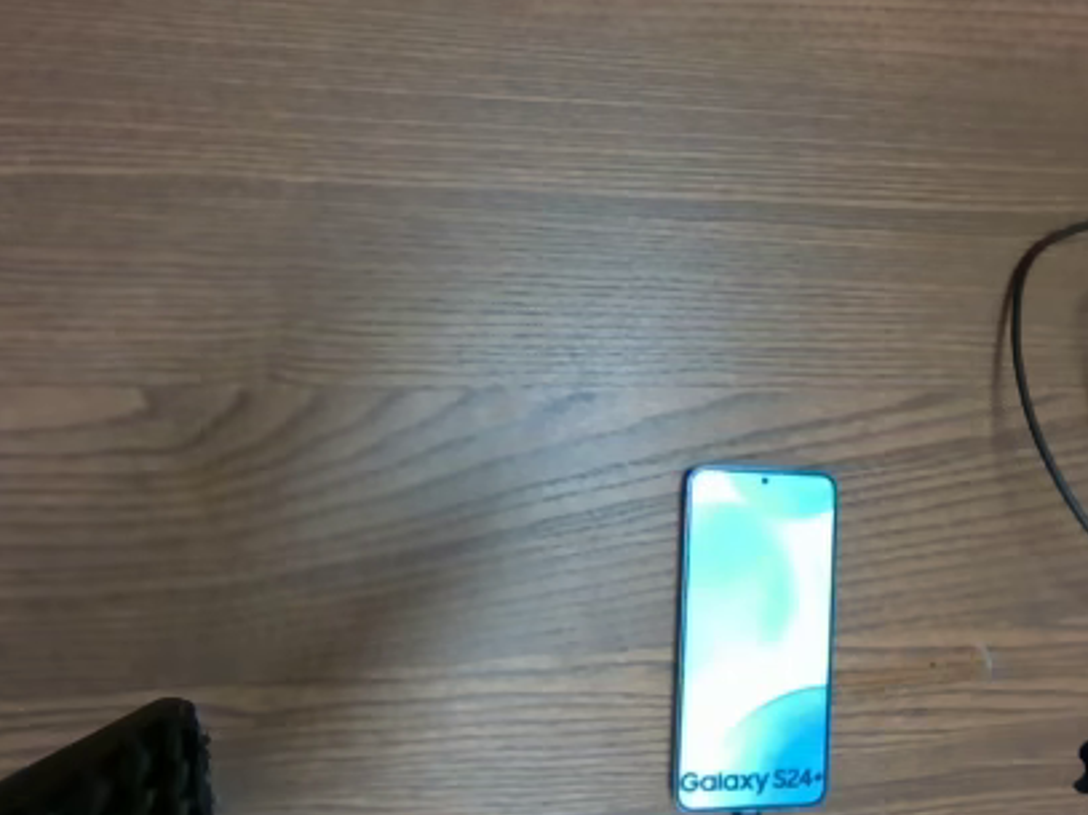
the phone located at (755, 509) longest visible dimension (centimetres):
16
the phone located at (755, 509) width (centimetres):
7
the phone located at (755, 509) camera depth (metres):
0.41
